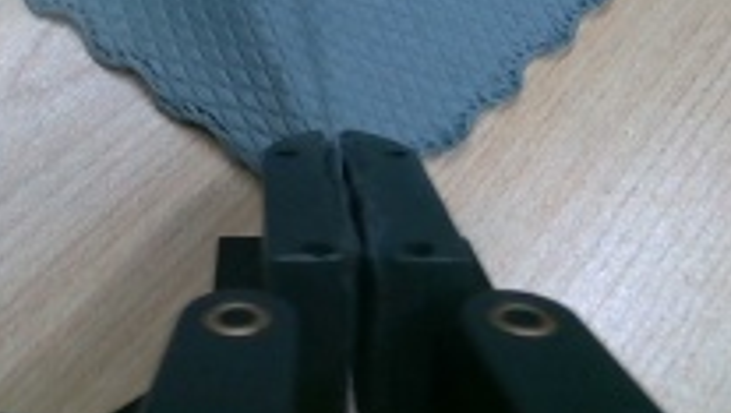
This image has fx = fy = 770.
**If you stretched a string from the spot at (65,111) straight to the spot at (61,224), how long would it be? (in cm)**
1.7cm

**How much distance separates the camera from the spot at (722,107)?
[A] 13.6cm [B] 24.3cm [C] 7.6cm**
[A]

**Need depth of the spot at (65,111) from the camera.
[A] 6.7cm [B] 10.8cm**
[B]

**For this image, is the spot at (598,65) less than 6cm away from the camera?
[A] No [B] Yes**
[A]

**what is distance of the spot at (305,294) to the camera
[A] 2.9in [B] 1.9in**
[A]

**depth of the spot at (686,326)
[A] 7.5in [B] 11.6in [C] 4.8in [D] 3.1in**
[C]

